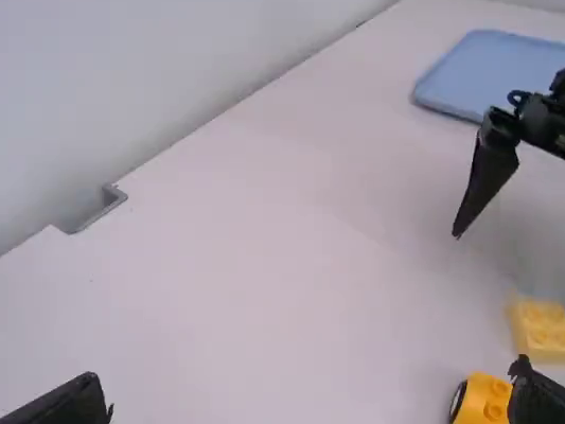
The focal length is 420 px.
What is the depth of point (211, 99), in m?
0.513
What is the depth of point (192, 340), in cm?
30.0
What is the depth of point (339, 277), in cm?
33.9
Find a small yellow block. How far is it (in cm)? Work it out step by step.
Pixel: (543, 332)
Opposite edges: (535, 300), (550, 361)
Span in pixels = sqrt((550 - 535)^2 + (361 - 300)^2) = 63 px
Physical span ≈ 4.5 cm
Distance from the camera = focal length * physical span / span in pixels = 420 * 4.5 / 63 = 30.0 cm
